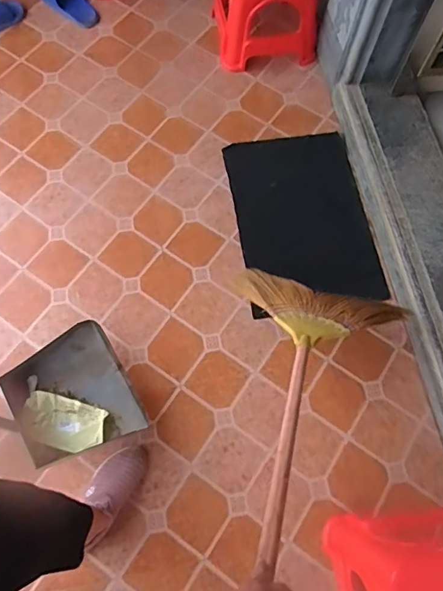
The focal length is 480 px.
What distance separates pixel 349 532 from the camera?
1.105 m

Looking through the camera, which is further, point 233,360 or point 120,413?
point 233,360

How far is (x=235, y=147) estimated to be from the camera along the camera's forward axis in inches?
59.83

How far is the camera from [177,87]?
1.580 meters

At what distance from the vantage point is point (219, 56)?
1606 mm

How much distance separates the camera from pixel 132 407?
1131 millimetres

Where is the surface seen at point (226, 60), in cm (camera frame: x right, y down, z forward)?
(1.7, -81.8, 160.7)

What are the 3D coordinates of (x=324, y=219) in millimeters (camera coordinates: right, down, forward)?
(323, -238, 1479)

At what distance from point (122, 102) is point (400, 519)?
1433mm

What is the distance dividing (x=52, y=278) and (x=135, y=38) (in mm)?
967

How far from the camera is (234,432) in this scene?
4.018ft

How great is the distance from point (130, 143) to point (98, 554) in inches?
44.52

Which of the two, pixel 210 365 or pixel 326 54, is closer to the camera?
pixel 210 365

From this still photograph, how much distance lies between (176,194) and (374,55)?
746 mm

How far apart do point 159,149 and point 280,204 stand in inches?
16.67

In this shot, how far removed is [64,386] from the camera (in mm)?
1140

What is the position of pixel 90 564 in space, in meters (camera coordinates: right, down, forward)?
(-0.297, 0.608, 1.127)

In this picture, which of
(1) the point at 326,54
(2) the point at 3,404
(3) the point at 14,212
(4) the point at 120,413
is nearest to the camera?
(4) the point at 120,413

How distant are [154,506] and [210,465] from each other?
0.158 metres

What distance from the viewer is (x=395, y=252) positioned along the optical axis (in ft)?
4.433

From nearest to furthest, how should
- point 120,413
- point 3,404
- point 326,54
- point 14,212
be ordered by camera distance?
point 120,413
point 3,404
point 14,212
point 326,54

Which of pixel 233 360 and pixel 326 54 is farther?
pixel 326 54

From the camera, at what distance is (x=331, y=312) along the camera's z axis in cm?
113.9
